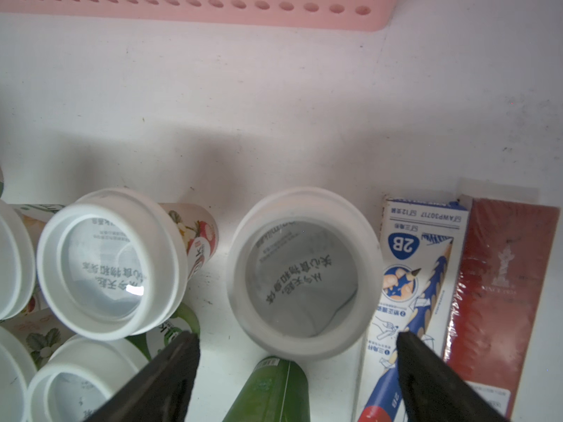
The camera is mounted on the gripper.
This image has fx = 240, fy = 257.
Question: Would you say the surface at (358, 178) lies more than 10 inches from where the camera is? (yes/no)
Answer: no

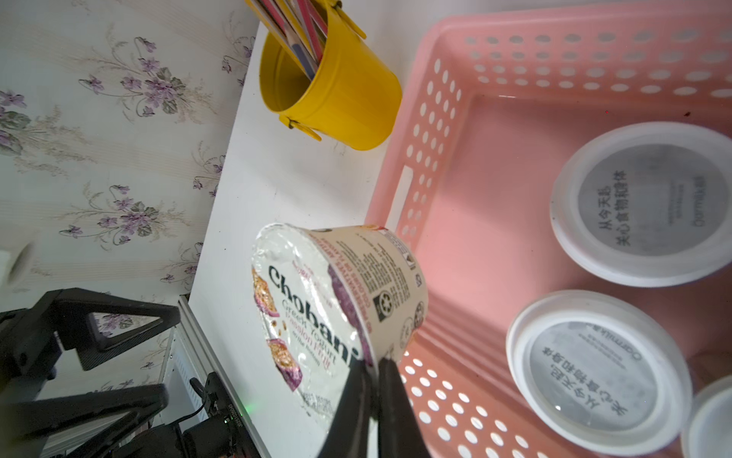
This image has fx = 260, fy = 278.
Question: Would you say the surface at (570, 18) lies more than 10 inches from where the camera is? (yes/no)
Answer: no

